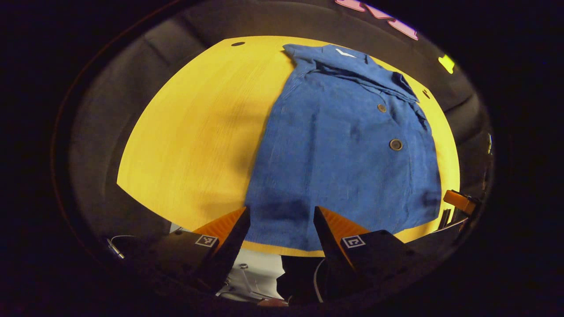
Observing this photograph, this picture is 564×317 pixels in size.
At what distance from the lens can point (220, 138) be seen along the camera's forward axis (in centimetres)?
17.9

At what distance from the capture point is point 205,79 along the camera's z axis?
231mm

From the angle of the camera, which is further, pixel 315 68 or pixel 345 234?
pixel 315 68

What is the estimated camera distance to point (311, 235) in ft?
0.475

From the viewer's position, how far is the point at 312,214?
0.499 ft

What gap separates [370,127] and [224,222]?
0.244 metres

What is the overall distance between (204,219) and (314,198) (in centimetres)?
14.1

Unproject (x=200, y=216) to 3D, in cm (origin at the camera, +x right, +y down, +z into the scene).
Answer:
(-10.5, 8.0, 14.7)

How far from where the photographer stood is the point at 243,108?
19.4cm

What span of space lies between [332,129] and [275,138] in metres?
0.082

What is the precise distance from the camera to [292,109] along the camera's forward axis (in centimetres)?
19.2

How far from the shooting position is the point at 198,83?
0.747 feet

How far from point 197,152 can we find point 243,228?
0.132 meters

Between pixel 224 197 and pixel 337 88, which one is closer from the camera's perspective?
pixel 224 197

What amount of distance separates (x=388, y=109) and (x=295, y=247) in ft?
1.026

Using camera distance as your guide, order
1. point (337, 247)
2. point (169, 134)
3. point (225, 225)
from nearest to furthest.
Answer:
point (337, 247)
point (225, 225)
point (169, 134)

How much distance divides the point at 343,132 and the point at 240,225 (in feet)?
0.602

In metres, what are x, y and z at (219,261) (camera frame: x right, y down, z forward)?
(-0.041, 0.075, 0.064)

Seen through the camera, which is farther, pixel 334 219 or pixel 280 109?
pixel 280 109

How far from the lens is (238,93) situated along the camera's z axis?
206mm

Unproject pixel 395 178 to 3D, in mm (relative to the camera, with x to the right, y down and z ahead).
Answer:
(170, 28, 157)

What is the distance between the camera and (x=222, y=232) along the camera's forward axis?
0.093 meters

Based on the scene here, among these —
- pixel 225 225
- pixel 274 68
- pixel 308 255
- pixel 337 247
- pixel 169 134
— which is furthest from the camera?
pixel 274 68
